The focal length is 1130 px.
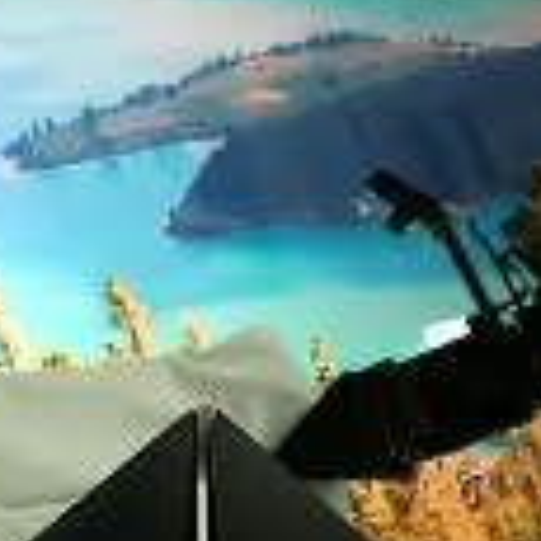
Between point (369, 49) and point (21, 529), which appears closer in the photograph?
point (21, 529)

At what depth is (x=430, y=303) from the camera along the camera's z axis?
0.76 metres

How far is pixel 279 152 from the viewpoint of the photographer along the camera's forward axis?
742mm

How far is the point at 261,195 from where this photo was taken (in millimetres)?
720

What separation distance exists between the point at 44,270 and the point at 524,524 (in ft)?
1.11

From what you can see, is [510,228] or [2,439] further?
[510,228]

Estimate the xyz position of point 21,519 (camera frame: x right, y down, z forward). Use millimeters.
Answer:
(-119, 119, 530)

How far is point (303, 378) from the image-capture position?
0.67 meters

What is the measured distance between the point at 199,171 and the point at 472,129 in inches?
9.57

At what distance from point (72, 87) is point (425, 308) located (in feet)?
0.89

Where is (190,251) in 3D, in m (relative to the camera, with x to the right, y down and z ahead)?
(-0.048, -0.011, 0.676)

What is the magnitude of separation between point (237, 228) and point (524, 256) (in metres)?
0.21

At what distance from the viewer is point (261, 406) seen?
25.35 inches

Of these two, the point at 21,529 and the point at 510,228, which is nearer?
the point at 21,529

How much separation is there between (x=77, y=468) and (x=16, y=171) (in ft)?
0.59

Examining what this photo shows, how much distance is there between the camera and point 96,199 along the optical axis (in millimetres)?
660

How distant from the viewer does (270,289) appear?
0.70 metres

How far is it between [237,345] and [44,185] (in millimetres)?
145

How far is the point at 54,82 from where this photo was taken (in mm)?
673

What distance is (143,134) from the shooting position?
692mm

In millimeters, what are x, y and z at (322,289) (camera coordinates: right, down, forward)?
(32, 12, 717)
